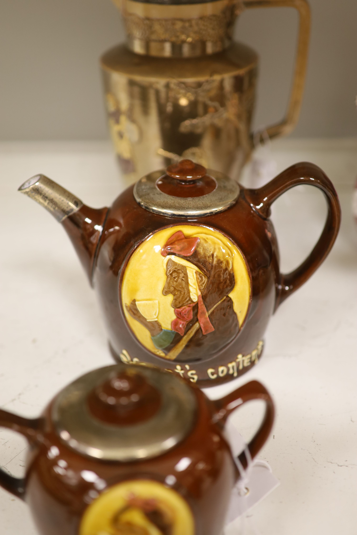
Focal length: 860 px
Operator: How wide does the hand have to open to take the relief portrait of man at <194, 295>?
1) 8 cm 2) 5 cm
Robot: 1
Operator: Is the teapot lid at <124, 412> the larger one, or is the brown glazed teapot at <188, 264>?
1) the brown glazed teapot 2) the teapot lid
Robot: 1
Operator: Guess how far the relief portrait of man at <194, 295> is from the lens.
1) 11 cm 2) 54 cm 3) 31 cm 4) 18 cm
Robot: 2
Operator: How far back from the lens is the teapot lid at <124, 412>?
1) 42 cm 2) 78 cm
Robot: 1
